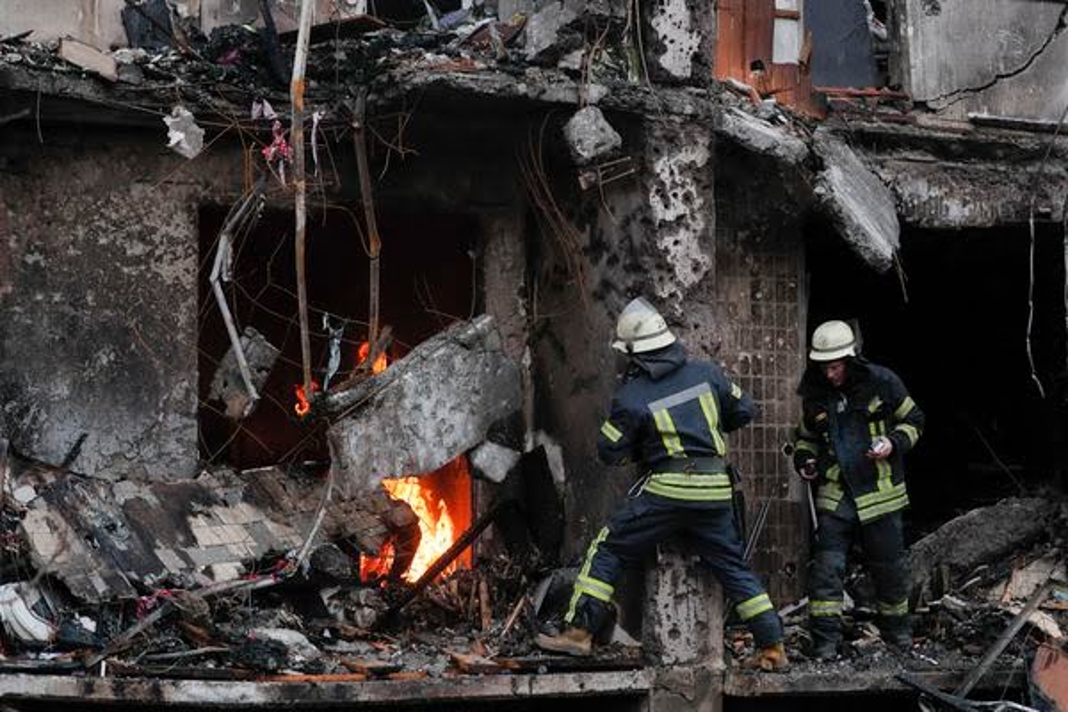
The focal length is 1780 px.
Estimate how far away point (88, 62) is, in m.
9.61
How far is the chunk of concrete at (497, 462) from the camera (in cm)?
1075.8
